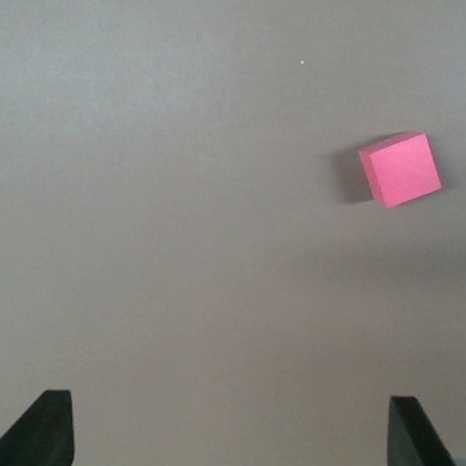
[request] Where is the red cube at (400,168) left-right relative to the gripper fingers, and how far? Tell me briefly.
[reply] My estimate is 0.145 m right.
[request] In the approach direction, what's the distance between the fingertips and the red cube at (400,168)? Tell me briefly.
[reply] I'd say 0.385 m.
[request] Which way, up or down in its own camera frame, should the end effector shift to point directly at the red cube at (400,168)? Tell me briefly.
[reply] Shift up, then it points at the red cube at (400,168).
